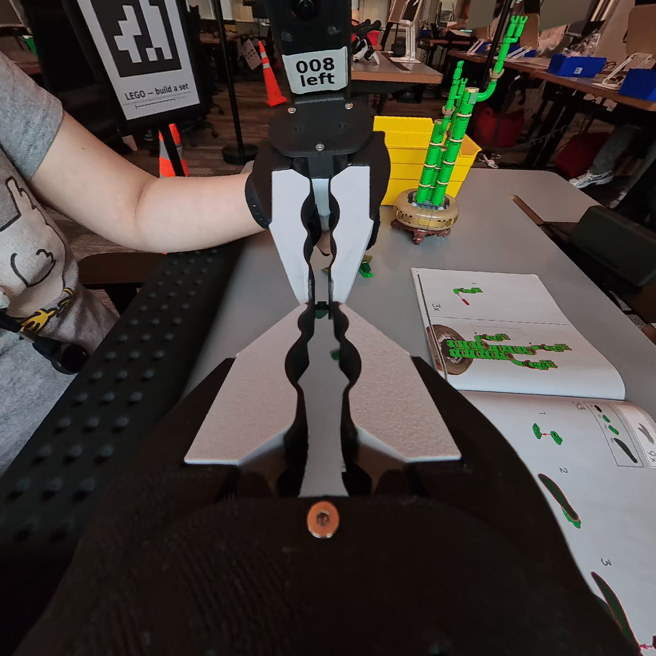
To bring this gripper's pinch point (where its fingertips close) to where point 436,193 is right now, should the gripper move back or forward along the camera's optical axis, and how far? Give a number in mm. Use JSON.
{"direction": "forward", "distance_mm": 253}

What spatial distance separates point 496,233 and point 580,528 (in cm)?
42.4

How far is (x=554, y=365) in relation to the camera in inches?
10.94

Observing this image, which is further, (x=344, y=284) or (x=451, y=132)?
(x=451, y=132)

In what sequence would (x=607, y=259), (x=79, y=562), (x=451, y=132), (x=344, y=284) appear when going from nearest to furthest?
1. (x=79, y=562)
2. (x=344, y=284)
3. (x=451, y=132)
4. (x=607, y=259)

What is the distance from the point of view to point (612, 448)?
0.746ft

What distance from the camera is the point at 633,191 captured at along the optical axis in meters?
1.751

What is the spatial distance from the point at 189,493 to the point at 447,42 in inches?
259.30

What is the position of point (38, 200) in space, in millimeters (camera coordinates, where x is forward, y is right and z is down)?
(308, -324, -143)

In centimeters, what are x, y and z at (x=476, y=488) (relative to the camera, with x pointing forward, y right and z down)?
(5.8, 3.2, 3.4)

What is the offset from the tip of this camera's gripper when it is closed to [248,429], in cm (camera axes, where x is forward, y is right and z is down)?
(-8.2, -1.9, 3.9)

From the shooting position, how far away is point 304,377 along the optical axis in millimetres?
271

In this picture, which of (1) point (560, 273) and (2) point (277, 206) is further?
(1) point (560, 273)

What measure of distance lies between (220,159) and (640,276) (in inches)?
124.84

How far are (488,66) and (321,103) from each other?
2248 millimetres

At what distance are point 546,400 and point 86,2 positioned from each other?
2.948 ft

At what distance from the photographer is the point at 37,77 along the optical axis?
1.744 m

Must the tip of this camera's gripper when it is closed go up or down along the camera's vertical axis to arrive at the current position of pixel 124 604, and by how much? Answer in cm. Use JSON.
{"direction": "down", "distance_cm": 5.4}

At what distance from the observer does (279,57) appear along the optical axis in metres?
0.168

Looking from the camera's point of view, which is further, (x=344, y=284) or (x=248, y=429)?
(x=344, y=284)

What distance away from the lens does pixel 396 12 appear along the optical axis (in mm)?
4114

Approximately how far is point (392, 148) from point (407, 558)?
532 mm

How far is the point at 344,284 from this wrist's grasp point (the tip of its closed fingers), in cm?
1.7

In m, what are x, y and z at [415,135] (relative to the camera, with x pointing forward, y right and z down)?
(0.605, 0.193, -0.424)

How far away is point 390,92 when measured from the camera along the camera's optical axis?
1394 millimetres

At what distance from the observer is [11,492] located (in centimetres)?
18.2

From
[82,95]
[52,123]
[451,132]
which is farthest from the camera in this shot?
[82,95]
